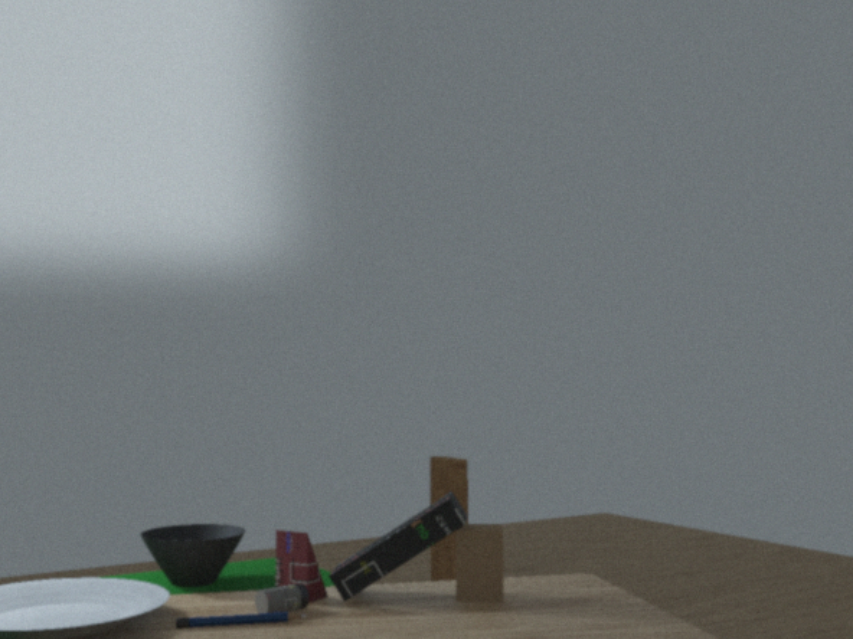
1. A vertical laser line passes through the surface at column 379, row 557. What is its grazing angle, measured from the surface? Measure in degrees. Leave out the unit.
0
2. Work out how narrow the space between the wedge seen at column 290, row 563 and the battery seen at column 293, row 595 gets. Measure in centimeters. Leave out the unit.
1.6
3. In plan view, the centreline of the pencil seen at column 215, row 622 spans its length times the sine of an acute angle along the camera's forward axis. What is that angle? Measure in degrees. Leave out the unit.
13
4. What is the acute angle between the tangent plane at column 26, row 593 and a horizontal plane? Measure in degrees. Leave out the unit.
21
